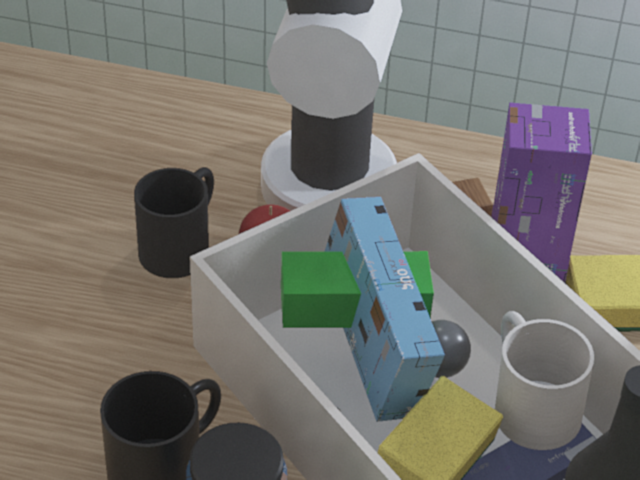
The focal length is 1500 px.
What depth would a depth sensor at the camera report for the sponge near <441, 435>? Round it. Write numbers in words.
One hundred twenty-five centimetres
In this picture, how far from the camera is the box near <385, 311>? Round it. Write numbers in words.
One hundred twenty-five centimetres
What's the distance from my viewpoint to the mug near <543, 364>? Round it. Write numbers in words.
One hundred thirty-two centimetres
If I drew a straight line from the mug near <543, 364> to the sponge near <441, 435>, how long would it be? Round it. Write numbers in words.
Thirteen centimetres
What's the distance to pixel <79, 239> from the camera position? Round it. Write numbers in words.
One hundred fifty-two centimetres
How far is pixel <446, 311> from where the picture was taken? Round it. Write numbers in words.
One hundred forty-six centimetres
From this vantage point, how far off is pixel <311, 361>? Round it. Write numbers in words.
One hundred forty-one centimetres
